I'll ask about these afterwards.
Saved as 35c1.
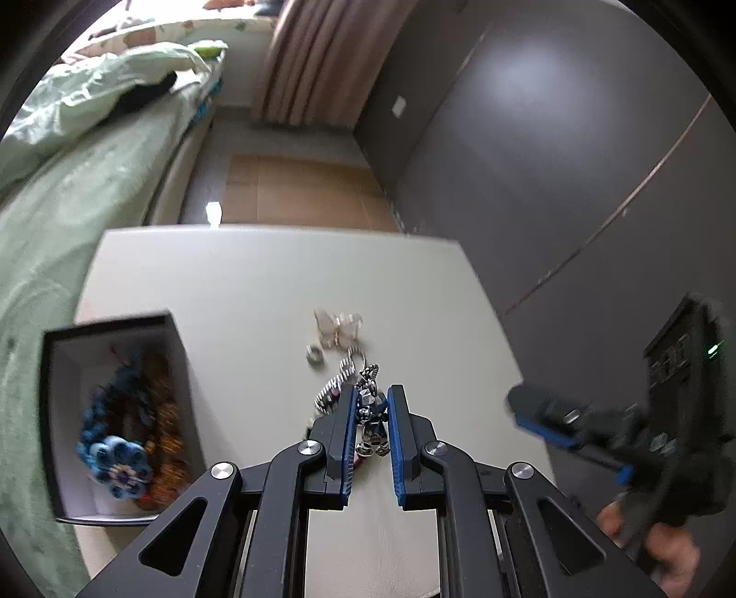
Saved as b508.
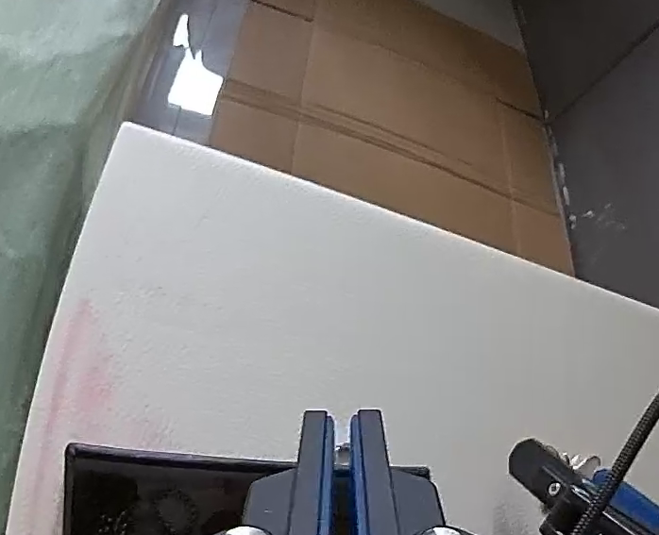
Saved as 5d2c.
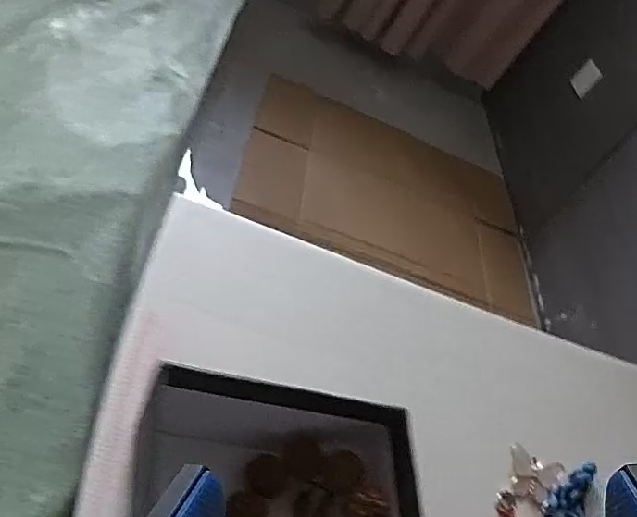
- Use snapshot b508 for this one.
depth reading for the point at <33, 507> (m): 0.160
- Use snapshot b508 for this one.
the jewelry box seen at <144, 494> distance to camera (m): 0.138
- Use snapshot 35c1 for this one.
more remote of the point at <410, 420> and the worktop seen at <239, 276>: worktop seen at <239, 276>
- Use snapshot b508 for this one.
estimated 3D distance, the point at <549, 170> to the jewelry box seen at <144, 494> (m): 1.127
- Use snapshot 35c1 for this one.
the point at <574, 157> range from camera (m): 0.433
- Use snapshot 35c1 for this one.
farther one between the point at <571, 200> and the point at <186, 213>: point at <186, 213>
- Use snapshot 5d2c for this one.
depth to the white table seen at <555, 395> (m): 0.356
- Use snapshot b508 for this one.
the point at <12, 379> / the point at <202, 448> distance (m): 0.073
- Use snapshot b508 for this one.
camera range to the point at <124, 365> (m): 0.195
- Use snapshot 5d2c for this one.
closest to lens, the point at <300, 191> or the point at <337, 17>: point at <300, 191>
